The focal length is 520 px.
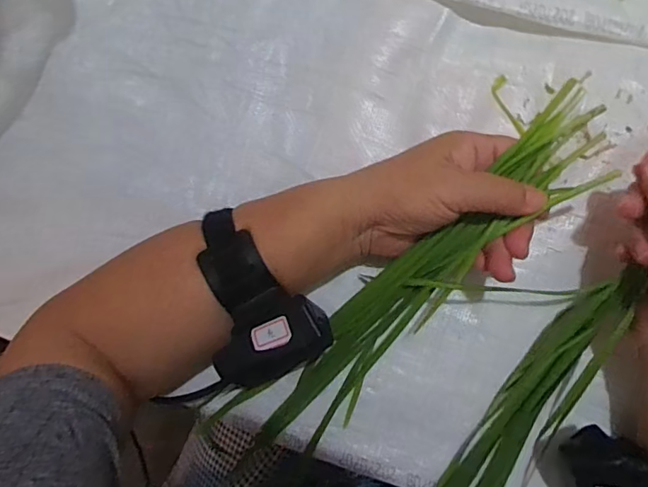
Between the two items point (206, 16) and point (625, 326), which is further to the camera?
point (206, 16)

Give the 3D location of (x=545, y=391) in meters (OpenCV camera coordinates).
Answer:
(0.140, 0.094, 0.331)

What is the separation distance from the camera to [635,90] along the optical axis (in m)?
0.346

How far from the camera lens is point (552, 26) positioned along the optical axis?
35.8 cm

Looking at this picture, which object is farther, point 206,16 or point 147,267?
point 206,16

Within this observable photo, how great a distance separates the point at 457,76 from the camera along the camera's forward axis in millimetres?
374

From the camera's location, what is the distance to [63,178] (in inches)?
15.13

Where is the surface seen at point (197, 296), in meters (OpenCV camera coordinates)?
(-0.075, 0.031, 0.311)

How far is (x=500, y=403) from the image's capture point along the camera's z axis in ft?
1.115

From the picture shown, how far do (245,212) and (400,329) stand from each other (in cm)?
12.6

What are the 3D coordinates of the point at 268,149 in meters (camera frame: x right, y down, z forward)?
(-0.040, -0.068, 0.377)

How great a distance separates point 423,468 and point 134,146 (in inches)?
11.92

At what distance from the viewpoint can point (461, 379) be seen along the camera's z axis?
1.141ft

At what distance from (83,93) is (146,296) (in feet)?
0.577

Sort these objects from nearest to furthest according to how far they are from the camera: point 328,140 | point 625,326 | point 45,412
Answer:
1. point 45,412
2. point 625,326
3. point 328,140

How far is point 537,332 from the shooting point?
346 millimetres

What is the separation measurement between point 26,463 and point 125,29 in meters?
0.302

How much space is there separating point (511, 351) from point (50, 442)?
27.4 centimetres

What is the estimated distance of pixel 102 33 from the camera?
0.390m

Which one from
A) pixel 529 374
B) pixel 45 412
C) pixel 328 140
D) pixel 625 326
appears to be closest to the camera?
pixel 45 412

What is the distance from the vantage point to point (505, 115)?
1.210 feet

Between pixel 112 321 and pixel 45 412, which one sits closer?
pixel 45 412

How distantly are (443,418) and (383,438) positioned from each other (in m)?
0.042
